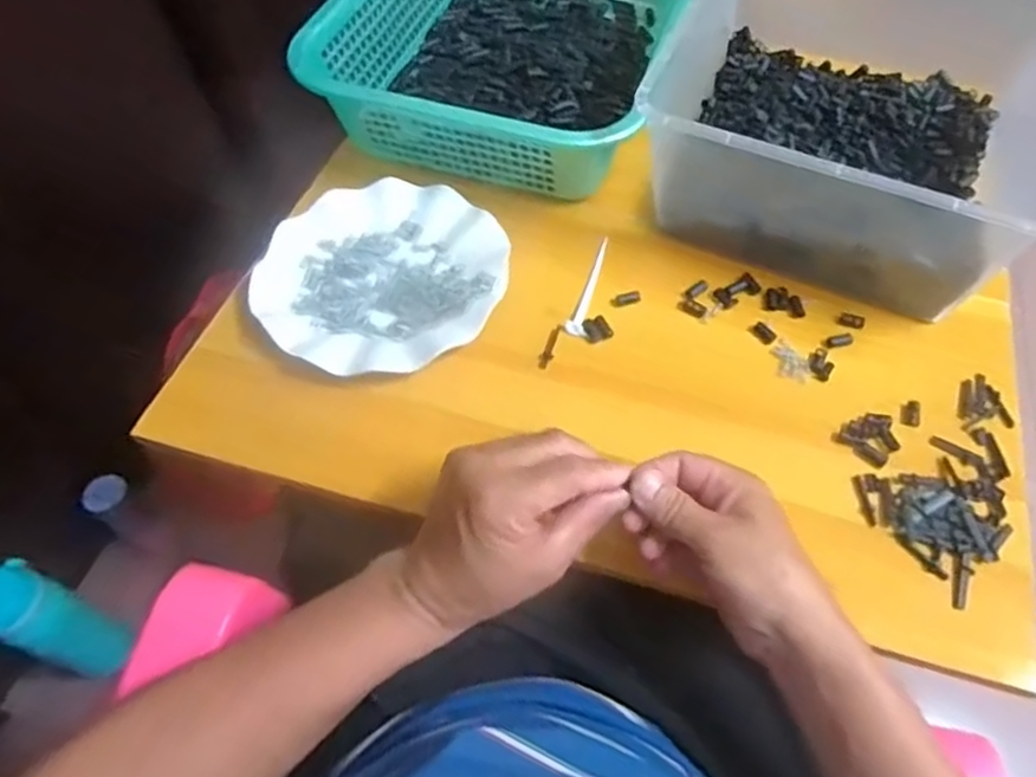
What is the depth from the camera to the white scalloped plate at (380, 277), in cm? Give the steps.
Edges: (249, 279), (508, 279)
Actual span across the view ≈ 20.1 cm
Span in the image = 508 - 249 = 259 px
Focal length ≈ 750 px
Distance = focal length × actual span / span in the image = 750 × 20.1 / 259 = 58.2 cm
